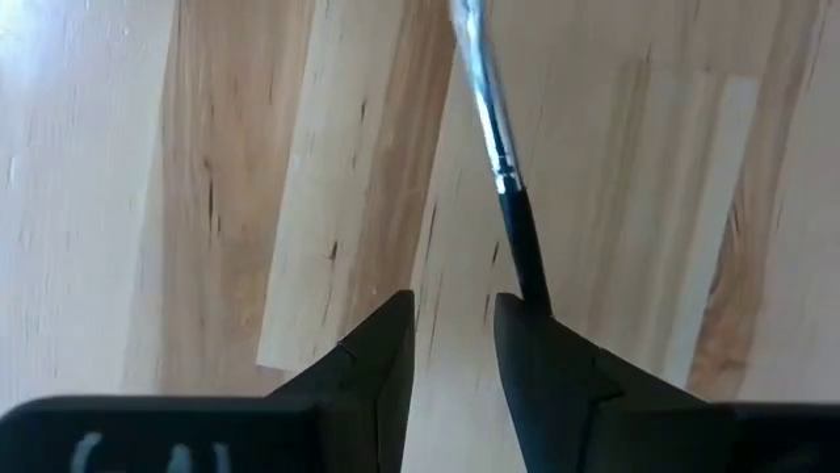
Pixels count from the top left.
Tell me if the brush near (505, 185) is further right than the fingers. yes
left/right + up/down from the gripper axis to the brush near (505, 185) 1.5 cm to the right / 2.7 cm up
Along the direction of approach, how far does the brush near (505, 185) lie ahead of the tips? 2.9 cm
